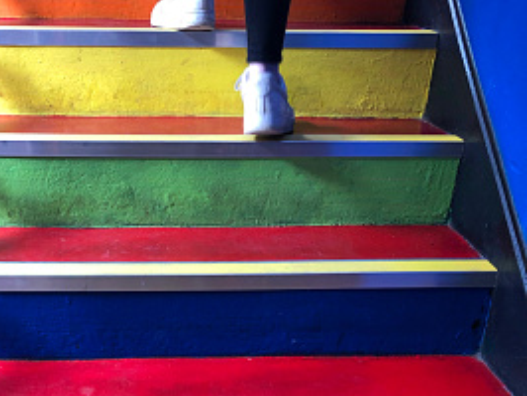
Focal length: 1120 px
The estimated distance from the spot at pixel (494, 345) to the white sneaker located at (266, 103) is 0.65 metres.
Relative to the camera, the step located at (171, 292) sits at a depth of 2.11 metres.
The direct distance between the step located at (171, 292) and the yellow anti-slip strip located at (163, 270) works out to 0.04 metres.
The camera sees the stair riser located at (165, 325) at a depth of 2.15 metres.
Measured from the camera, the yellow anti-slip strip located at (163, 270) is 2.10 metres away.
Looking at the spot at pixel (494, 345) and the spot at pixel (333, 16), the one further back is the spot at pixel (333, 16).
